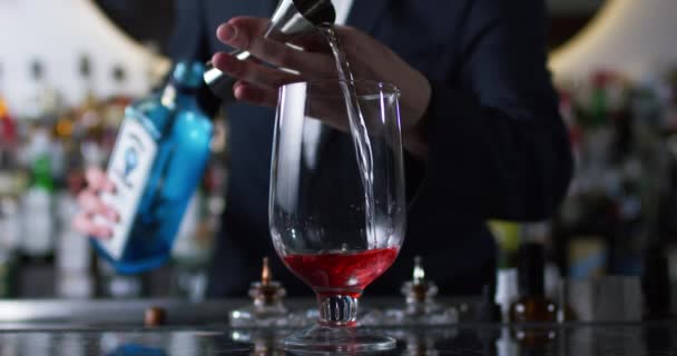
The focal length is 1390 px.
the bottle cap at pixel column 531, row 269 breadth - 2 centimetres
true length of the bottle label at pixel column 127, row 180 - 14 centimetres
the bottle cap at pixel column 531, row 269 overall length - 5 centimetres
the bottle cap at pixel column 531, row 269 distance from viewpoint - 128 centimetres
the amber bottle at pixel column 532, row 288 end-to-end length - 7 centimetres
